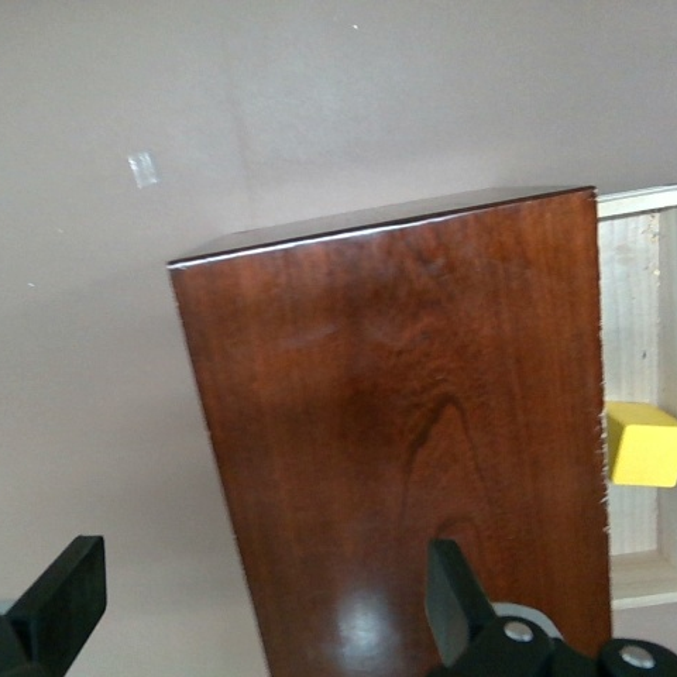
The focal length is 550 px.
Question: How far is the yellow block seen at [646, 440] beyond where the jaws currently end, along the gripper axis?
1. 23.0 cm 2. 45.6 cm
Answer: 1. 23.0 cm

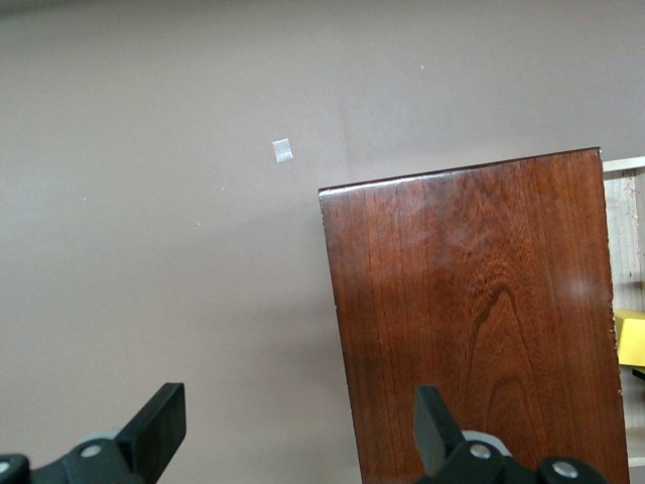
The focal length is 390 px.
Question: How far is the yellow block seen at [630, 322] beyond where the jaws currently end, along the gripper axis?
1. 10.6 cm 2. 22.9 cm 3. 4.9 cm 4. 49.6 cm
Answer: 2. 22.9 cm

